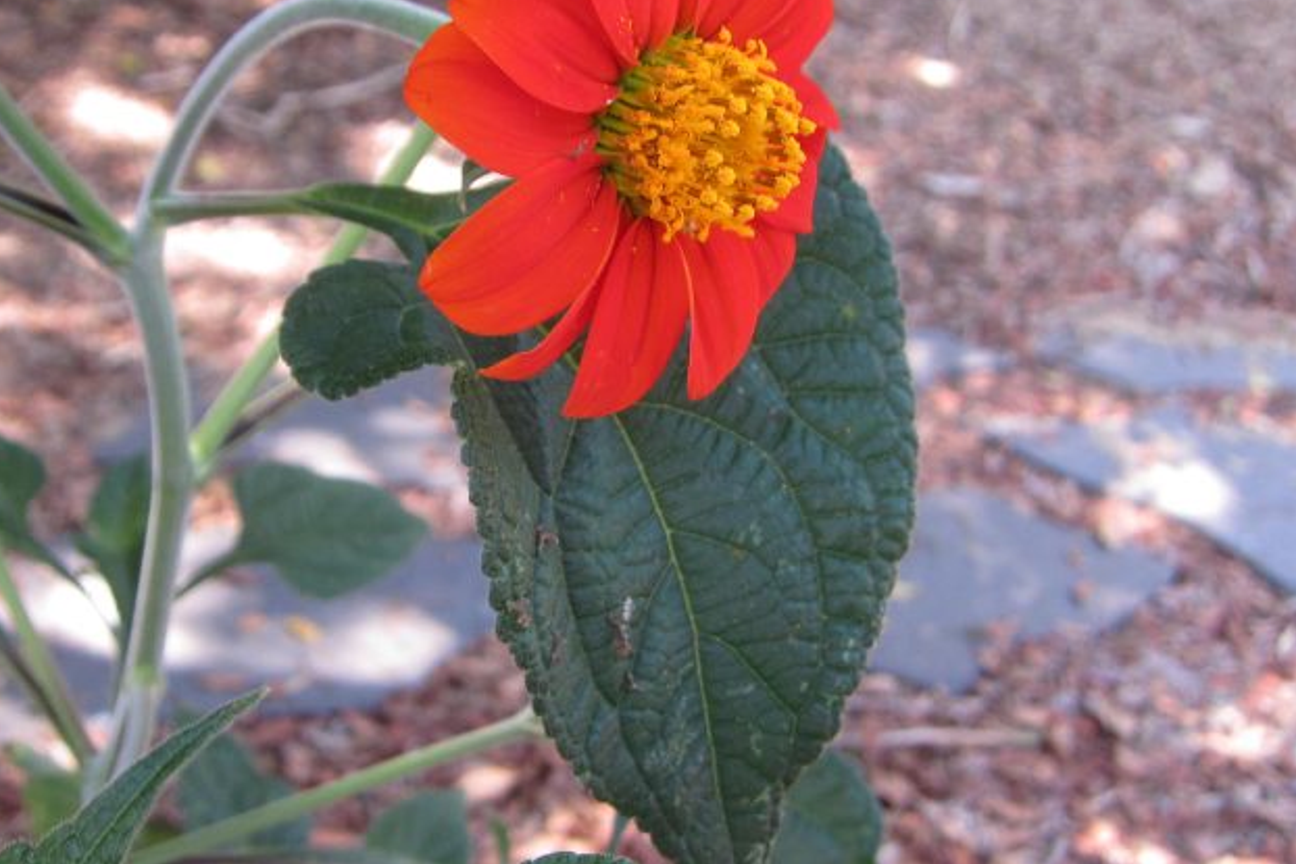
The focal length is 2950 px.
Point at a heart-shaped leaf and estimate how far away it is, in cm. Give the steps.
Location: (711, 558)
Edges: (628, 815), (832, 148)
Span in the image = √((832 − 628)² + (815 − 148)²) = 697 px
True span ≈ 8.0 cm
Depth = focal length × true span / span in the image = 2950 × 8.0 / 697 = 33.9 cm
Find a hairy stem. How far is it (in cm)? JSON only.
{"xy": [336, 792], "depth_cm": 42.5}
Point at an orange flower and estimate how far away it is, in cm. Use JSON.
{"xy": [634, 113], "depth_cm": 32.6}
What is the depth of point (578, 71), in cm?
32.0
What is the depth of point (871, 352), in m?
0.344
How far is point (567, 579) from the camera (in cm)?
33.8
